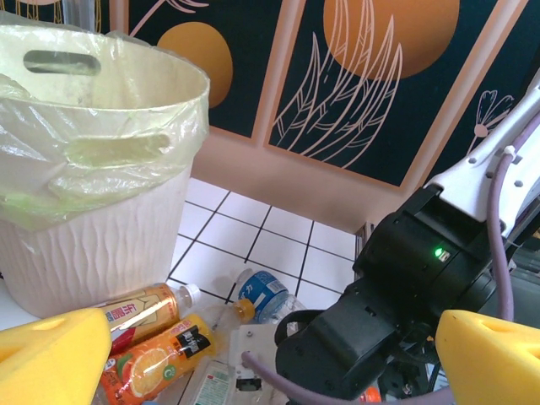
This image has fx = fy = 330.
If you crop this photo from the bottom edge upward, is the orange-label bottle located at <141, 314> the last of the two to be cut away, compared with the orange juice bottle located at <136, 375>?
yes
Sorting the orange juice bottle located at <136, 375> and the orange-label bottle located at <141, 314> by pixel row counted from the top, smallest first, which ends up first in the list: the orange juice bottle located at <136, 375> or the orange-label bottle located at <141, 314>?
the orange-label bottle
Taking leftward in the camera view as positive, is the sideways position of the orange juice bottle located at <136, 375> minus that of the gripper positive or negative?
positive
